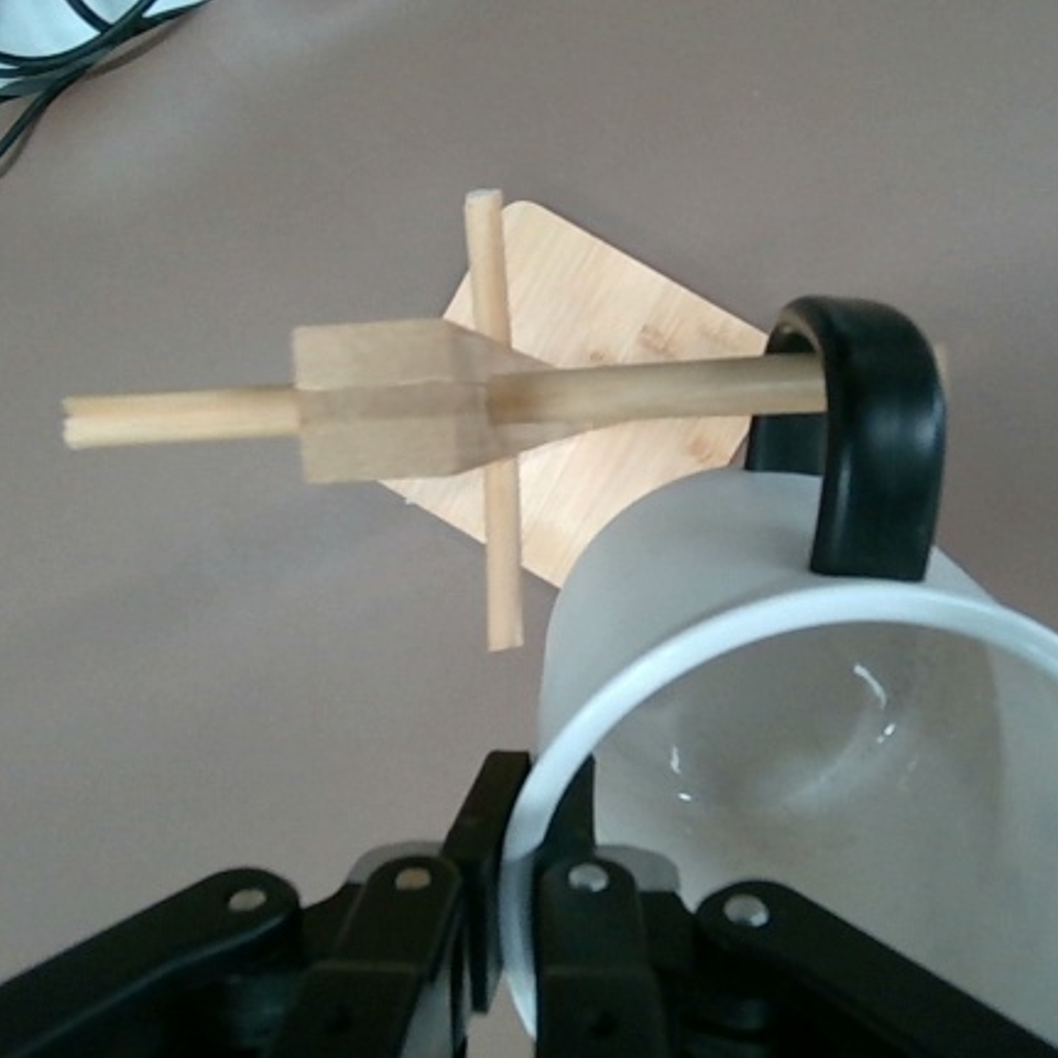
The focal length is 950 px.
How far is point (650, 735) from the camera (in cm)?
21.0
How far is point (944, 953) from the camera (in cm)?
16.7
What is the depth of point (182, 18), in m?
0.492
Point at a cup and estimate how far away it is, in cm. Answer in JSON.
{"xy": [804, 704], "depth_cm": 20.4}
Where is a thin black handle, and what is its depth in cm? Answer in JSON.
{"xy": [880, 439], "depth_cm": 12.3}
